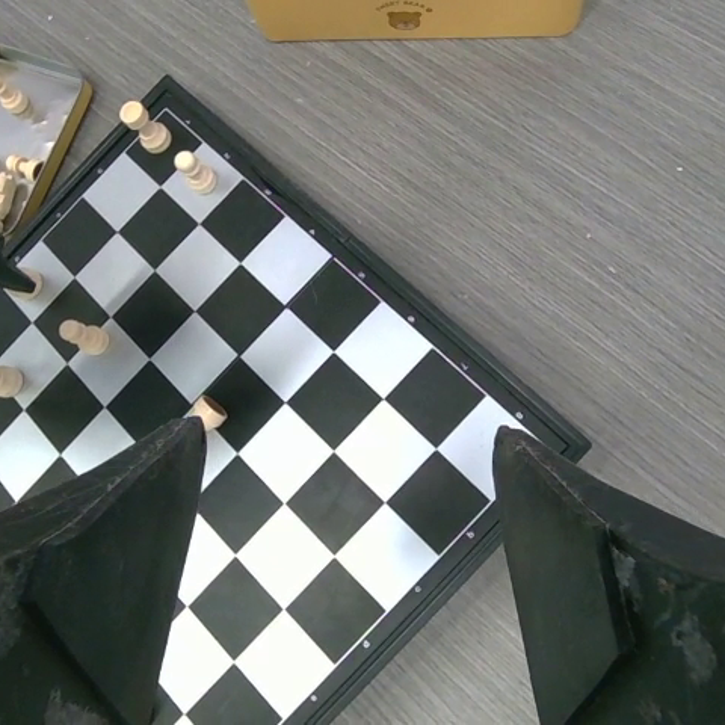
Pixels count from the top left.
**Question:** If the gripper sweeps from the far left of the camera view to the far right, does it pass the toppled pawn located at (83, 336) before or after passing its current position?
**Answer:** before

**Question:** Is the dozen pale beige wooden chessmen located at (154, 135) farther from the left or right edge of the photo?
**Answer:** right

**Question:** If we cropped this photo down to only its right half, would the toppled pawn still be in it?
**Answer:** no

**Question:** Is the pixel column number of the dozen pale beige wooden chessmen higher than that of the image's centre column?
**Answer:** no

